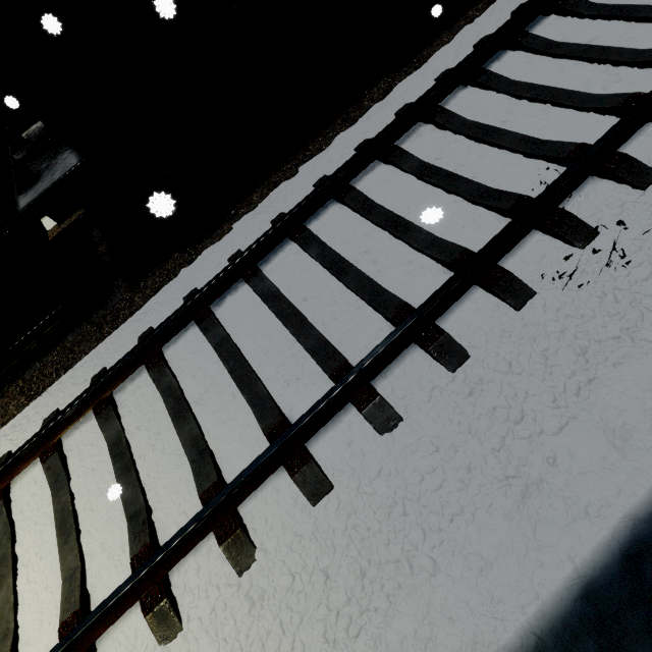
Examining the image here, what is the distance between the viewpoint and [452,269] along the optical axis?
9.98 feet

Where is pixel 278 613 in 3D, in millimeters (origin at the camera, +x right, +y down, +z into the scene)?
(-341, 2071, 2346)

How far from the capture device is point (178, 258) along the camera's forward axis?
4.90m

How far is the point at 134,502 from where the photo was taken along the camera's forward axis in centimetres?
309

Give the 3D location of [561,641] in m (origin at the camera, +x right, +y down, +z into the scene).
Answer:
(1.36, 1.82, 1.88)

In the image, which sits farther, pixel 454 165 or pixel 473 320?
pixel 454 165

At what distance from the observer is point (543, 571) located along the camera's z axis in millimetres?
2037

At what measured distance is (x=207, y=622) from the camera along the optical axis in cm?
245

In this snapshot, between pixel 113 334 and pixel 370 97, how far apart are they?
5.29 m

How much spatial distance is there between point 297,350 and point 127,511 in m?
2.19

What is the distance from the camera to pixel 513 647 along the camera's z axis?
6.33 ft

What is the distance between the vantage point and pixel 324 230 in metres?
3.94

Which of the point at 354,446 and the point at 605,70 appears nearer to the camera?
the point at 354,446

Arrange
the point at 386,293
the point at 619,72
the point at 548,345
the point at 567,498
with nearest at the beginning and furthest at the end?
the point at 567,498
the point at 548,345
the point at 386,293
the point at 619,72

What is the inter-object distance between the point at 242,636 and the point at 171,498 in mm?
1237

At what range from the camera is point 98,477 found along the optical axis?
3.43m

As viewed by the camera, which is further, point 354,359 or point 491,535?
point 354,359

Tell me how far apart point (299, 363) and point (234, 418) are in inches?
32.7

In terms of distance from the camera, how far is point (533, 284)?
9.03 ft

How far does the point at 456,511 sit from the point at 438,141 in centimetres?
397

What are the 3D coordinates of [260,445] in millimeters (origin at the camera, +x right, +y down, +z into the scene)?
(-594, 1082, 2947)

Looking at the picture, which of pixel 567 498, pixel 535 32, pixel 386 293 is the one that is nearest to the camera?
pixel 567 498

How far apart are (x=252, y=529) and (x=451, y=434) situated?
68.9 inches
